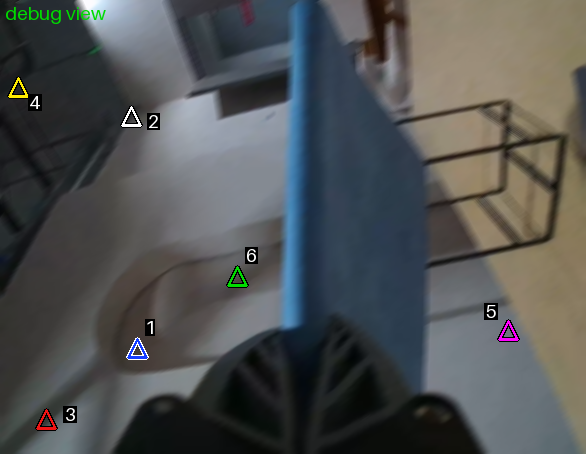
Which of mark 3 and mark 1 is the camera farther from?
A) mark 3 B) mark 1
B
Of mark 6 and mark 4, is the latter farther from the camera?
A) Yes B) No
A
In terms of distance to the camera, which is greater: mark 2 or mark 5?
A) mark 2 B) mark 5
A
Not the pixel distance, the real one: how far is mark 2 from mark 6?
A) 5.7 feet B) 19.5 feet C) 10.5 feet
C
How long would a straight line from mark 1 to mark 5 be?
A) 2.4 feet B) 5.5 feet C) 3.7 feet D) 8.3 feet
B
